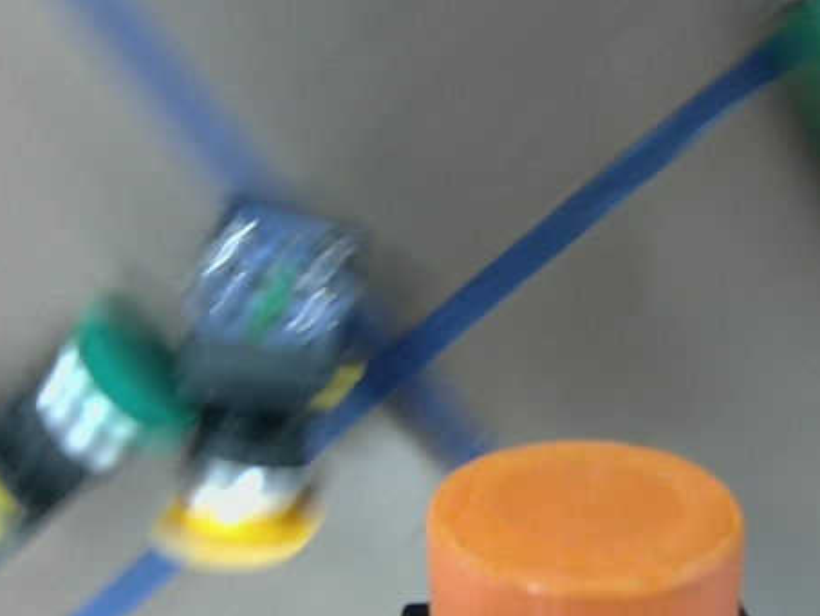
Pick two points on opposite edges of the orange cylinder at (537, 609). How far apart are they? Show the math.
Physical span ≈ 4.1 cm
Edges: (430, 609), (737, 609)
Span in pixels = 737 - 430 = 307 px
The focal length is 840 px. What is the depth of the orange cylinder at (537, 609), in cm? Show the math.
Depth = focal length · physical span / span in pixels = 840 · 4.1 / 307 = 11.2 cm
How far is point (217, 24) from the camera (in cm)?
19.8
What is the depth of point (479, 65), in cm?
20.5
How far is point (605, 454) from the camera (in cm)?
13.4
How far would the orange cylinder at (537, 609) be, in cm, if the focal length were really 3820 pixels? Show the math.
Depth = focal length · physical span / span in pixels = 3820 · 4.1 / 307 = 51.0 cm
